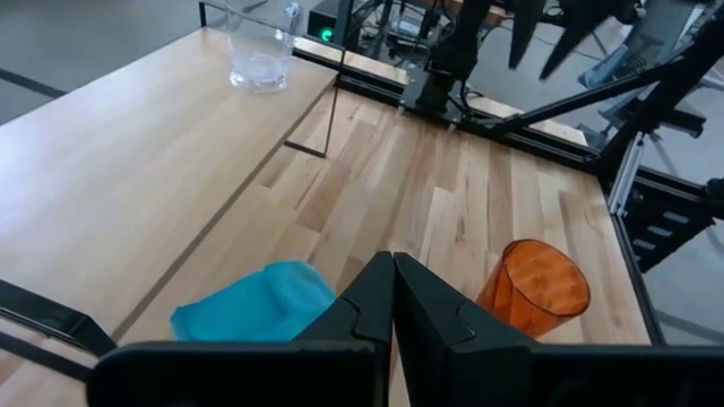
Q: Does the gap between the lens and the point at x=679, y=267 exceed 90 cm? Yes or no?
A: yes
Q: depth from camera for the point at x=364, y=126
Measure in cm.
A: Somewhere near 67.3 cm.
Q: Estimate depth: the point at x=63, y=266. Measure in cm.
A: About 21.9 cm from the camera.
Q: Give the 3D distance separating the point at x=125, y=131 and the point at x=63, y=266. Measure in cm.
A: They're about 13.9 cm apart.
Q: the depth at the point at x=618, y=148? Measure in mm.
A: Somewhere near 678 mm.
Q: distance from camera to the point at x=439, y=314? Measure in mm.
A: Maybe 67 mm.
